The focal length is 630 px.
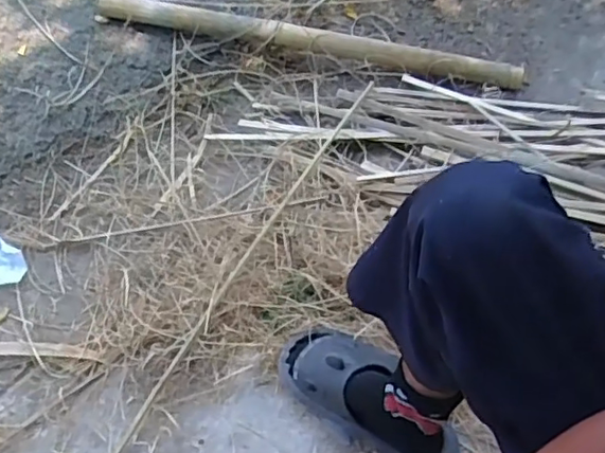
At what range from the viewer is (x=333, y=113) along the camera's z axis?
1.301m

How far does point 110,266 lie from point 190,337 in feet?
0.737

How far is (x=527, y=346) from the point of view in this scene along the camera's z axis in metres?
0.501

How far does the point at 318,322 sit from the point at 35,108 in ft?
2.429

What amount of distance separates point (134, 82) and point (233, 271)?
521 millimetres

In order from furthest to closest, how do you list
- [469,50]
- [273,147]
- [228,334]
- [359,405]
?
[469,50] > [273,147] > [228,334] > [359,405]

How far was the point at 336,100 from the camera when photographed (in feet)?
4.305

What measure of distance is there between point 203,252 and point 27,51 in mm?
650

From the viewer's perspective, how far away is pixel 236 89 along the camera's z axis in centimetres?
135.2

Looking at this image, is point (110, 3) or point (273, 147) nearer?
point (273, 147)

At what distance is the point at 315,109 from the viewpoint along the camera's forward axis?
4.210 feet

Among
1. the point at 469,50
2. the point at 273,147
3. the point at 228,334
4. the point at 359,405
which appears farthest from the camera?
the point at 469,50

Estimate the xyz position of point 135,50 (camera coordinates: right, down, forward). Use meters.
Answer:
(-0.364, -0.383, 1.371)

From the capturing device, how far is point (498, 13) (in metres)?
1.471

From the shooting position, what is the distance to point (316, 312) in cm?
102.9

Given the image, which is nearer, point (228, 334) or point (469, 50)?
point (228, 334)

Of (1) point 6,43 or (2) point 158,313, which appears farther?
(1) point 6,43

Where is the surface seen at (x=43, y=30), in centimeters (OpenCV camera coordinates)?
(-57.2, -43.5, 140.3)

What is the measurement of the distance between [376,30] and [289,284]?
0.699 metres

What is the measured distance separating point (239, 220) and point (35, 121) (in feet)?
1.587

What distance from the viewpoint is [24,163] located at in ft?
4.084

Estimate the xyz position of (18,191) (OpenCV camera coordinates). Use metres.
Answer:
(-0.546, -0.068, 1.221)

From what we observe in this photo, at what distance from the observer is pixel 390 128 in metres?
1.247
